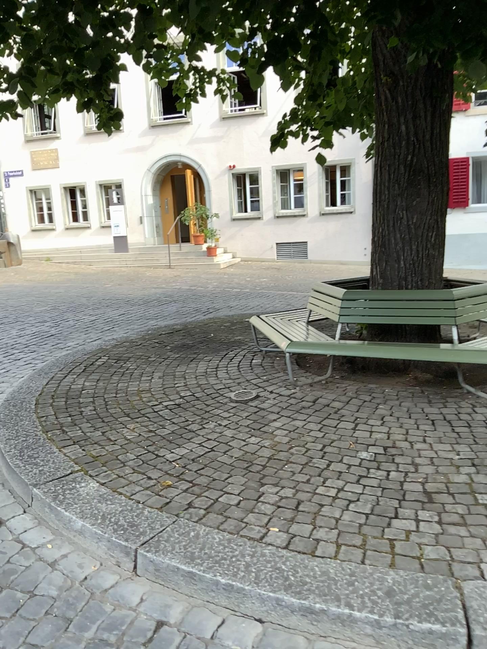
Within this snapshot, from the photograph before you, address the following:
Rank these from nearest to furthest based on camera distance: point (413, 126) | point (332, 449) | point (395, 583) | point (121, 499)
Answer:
point (395, 583) → point (121, 499) → point (332, 449) → point (413, 126)

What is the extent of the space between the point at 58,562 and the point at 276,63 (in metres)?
3.98

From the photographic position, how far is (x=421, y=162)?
4.34 m

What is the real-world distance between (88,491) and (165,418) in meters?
1.08

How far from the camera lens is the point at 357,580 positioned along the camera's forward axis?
193cm

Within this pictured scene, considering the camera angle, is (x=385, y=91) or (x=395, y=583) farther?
(x=385, y=91)

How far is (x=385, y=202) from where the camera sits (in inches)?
177

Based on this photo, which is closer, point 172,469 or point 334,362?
point 172,469

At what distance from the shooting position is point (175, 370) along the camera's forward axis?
4.86 m

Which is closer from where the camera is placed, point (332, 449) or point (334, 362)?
point (332, 449)

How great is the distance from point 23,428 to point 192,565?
1.94 m

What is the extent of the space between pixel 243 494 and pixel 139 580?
2.14 feet

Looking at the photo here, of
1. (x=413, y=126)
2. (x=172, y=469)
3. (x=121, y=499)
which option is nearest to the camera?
(x=121, y=499)

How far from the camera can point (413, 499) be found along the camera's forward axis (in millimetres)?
2500

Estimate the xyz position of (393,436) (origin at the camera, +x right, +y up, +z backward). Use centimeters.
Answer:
(88, -67, -319)

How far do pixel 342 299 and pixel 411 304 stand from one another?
0.56 meters

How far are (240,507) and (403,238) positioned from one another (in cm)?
286

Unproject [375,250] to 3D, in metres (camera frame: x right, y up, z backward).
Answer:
(1.13, 0.62, -4.66)

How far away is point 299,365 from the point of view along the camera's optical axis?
187 inches

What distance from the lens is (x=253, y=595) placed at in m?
1.93

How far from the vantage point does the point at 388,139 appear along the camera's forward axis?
14.5 feet

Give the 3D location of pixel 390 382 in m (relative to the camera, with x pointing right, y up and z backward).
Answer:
(1.13, -0.47, -4.18)

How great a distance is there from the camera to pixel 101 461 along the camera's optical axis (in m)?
2.99
